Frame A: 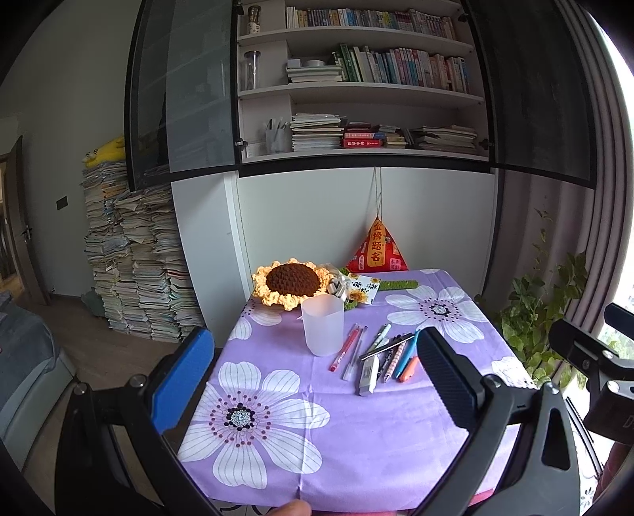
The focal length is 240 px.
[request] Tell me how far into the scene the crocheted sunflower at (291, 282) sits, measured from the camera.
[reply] 56.4 centimetres
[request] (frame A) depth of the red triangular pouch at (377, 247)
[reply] 77.8 centimetres
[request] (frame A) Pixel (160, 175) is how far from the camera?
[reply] 41.5 centimetres
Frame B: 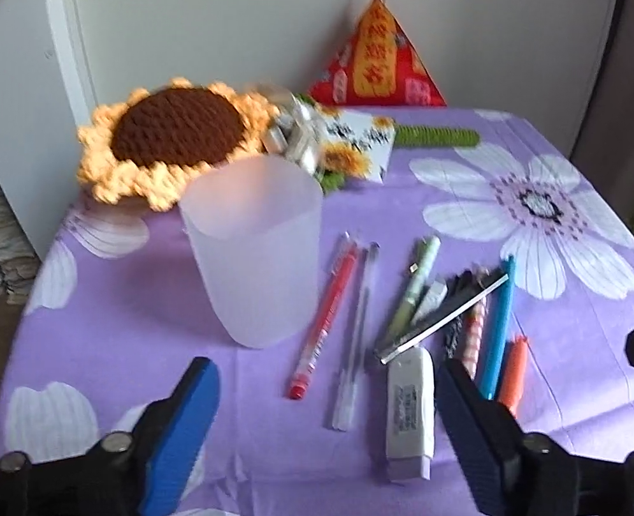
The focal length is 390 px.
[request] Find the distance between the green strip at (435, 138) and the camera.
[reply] 40.5 centimetres
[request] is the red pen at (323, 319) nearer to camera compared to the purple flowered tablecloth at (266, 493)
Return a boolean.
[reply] false
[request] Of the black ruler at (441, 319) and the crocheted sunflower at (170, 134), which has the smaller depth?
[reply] the black ruler
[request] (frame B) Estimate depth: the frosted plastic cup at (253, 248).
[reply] 17.8 centimetres
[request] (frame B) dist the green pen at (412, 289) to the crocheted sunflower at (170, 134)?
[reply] 23.3 centimetres
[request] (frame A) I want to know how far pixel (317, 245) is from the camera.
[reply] 91.3 centimetres
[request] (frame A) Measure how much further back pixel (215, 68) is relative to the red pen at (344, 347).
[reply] 19.2 centimetres
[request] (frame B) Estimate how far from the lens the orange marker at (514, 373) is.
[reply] 21.3 centimetres
